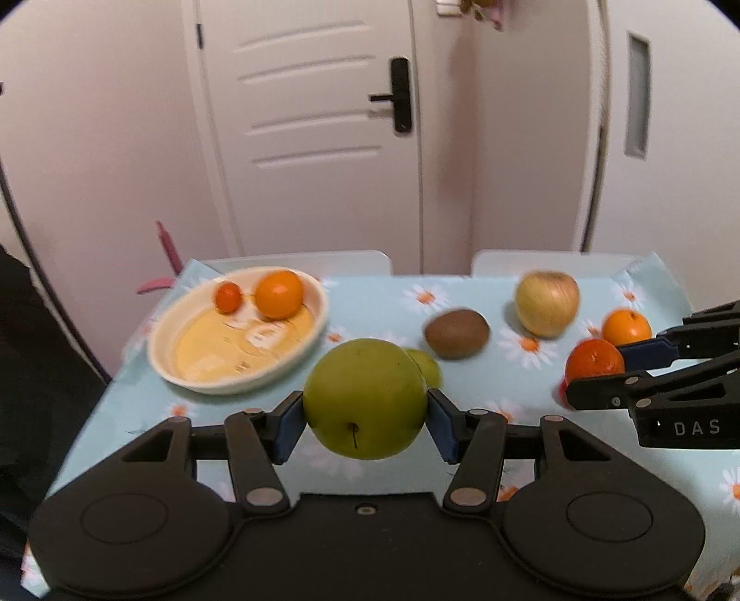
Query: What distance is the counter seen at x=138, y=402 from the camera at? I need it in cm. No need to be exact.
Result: 28 centimetres.
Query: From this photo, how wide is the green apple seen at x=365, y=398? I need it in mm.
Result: 50 millimetres.
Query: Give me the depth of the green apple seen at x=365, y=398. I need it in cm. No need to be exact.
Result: 12 centimetres.
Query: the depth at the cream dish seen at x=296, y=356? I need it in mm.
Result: 287 millimetres.
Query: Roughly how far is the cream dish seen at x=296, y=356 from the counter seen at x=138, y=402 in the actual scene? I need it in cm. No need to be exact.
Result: 18 centimetres.
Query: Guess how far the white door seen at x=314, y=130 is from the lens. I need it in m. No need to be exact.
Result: 1.07 metres.
